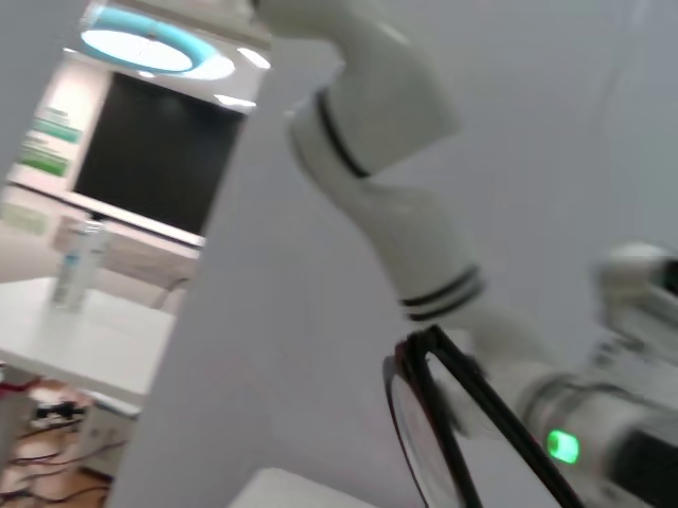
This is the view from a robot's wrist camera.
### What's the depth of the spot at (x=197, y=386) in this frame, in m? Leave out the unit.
0.799

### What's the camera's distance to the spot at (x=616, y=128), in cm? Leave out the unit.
72.9

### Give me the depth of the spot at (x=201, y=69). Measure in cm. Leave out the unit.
243.3

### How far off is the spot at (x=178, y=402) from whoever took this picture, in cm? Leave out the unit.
80.2

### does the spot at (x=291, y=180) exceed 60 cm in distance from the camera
yes

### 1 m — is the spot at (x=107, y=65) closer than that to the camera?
no

